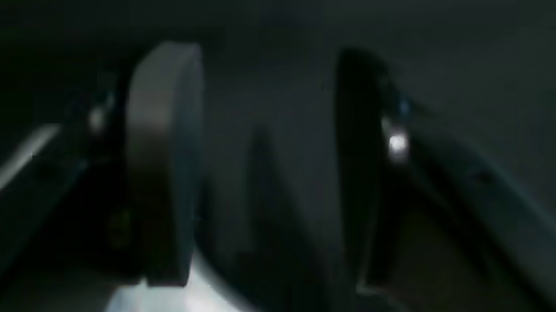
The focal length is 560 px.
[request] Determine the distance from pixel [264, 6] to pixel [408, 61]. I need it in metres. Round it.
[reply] ~0.06 m
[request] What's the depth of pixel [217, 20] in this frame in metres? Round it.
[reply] ~0.23 m
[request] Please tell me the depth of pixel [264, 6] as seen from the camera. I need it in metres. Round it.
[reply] ~0.23 m
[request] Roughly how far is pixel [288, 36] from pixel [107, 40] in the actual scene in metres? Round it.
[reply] ~0.08 m
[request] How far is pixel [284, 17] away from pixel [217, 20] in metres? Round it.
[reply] ~0.03 m
